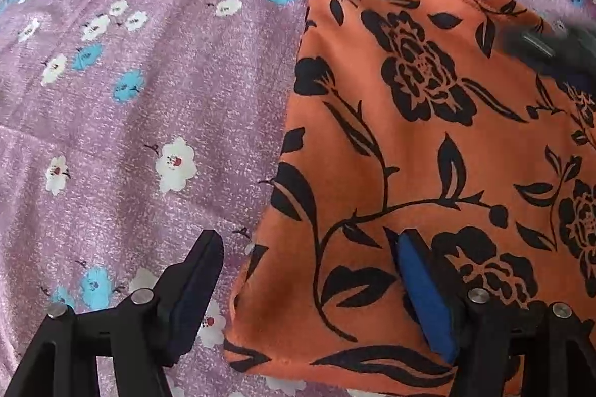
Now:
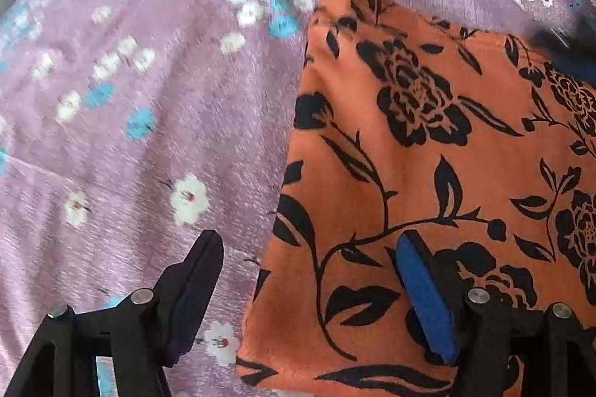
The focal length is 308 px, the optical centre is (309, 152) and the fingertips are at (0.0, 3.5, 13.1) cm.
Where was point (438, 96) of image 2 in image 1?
[443, 74]
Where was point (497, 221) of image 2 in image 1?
[500, 206]
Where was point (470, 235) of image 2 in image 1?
[471, 220]
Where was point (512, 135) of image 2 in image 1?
[516, 121]
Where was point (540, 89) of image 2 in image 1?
[543, 77]
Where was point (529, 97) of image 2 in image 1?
[533, 84]
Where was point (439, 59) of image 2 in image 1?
[445, 36]
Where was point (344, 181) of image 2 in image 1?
[346, 153]
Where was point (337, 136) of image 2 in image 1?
[338, 105]
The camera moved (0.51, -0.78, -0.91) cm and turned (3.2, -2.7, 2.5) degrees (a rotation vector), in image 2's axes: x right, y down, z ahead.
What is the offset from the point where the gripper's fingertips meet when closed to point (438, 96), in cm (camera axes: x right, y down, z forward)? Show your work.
Same point in image 1: (443, 74)
Lens distortion: too large to triangulate
Depth ≈ 17.0 cm
Right of the camera ≈ 7.7 cm
Down from the camera ≈ -3.3 cm
Offset = (right, down, depth) - fingertips = (7.7, -3.3, 17.0) - (0.0, 3.5, 13.1) = (7.7, -6.8, 3.9) cm
Between the fingers? no
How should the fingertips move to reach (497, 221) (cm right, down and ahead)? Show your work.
Same point in image 1: (500, 206)
Lens distortion: large, but it has little effect on this depth
With the camera's turn undone = (500, 206) rotated by (-3.2, 2.7, -2.5) degrees = (526, 217)
Shift in x = 526 - 497 = 29 px
Pixels from centre = 526 - 309 = 217 px
Depth = (focal length × move right - pixels from centre × move ahead) / shift = (308 × 0.51 - 217 × (-0.91)) / 29 = (157.08 - (-197.47)) / 29 = 354.55 / 29 = 12.2 cm
Right of the camera ≈ 8.8 cm
Down from the camera ≈ 3.2 cm
Offset = (right, down, depth) - fingertips = (8.8, 3.2, 12.2) - (0.0, 3.5, 13.1) = (8.8, -0.3, -0.9) cm
Between the fingers? no
